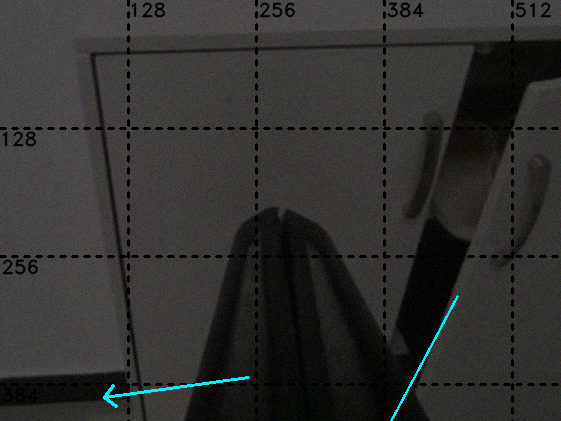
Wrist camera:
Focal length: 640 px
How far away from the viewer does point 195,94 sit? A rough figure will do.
I'd say 36cm.
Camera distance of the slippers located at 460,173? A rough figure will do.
Maybe 55cm.
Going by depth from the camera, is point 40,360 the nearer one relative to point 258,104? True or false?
False.
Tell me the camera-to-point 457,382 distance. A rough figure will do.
53cm.
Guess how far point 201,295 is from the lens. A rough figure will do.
About 46cm from the camera.
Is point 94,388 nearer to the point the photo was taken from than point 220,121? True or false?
False.
